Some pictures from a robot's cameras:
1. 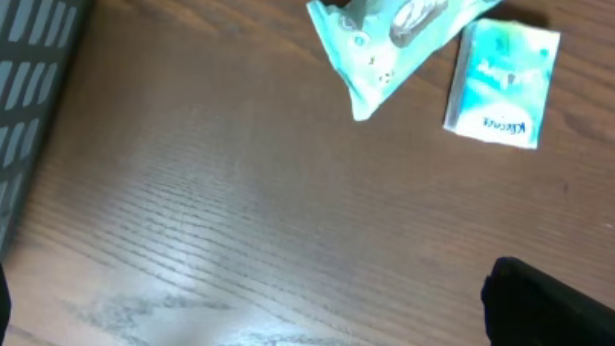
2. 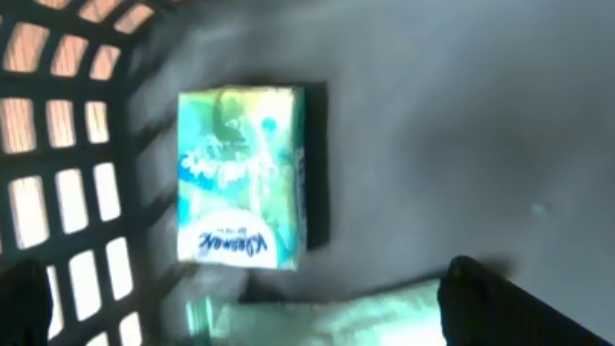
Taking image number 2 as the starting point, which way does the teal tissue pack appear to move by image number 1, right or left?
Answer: right
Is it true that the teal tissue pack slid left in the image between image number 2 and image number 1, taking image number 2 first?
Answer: no
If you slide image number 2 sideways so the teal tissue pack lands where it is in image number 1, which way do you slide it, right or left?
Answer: right
